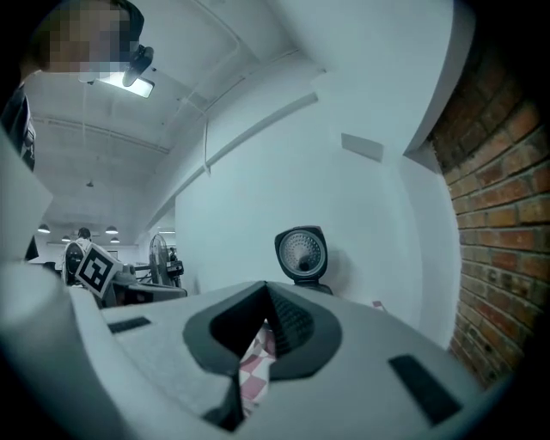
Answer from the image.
Input: Need depth of pixel (284, 277) from the camera. Tell me briefly.
Output: About 791 millimetres from the camera.
Input: Need depth of pixel (179, 254) from the camera. Tell me briefly.
Output: About 1641 millimetres from the camera.
Input: Need depth of pixel (221, 181) from the camera. Tell me briefly.
Output: About 1187 millimetres from the camera.
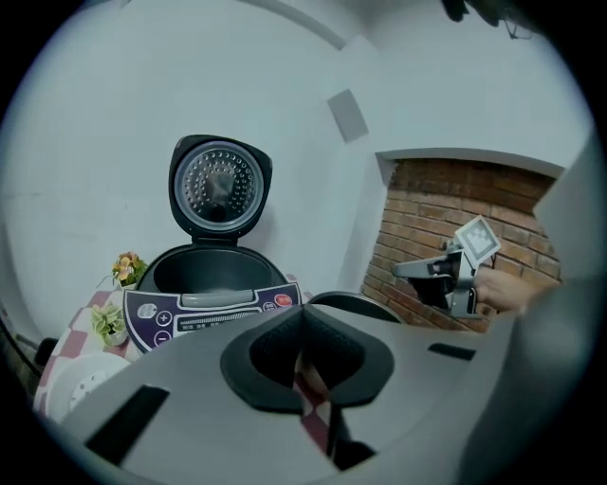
Input: Need depth of pixel (308, 196) from the camera. Tell me briefly.
Output: About 625 millimetres from the camera.
Input: Need depth of pixel (271, 145) from the camera. Tell me briefly.
Output: About 481 millimetres from the camera.
Input: Need depth of pixel (310, 253) from the camera. Tell me briefly.
Output: About 717 millimetres from the camera.
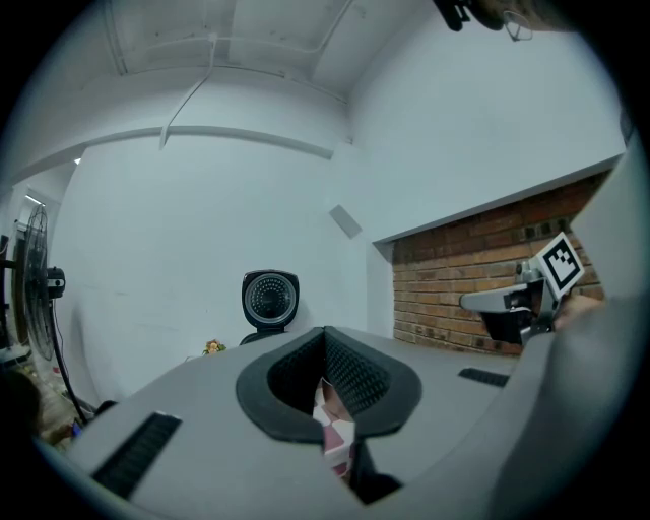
Input: Need depth of pixel (195, 214) from the camera. Tell me briefly.
Output: About 677 millimetres from the camera.
Input: Need depth of pixel (279, 313) from the camera. Tell me briefly.
Output: About 681 millimetres from the camera.
Input: Need depth of pixel (438, 281) from the camera. Tell me briefly.
Output: About 634 millimetres from the camera.
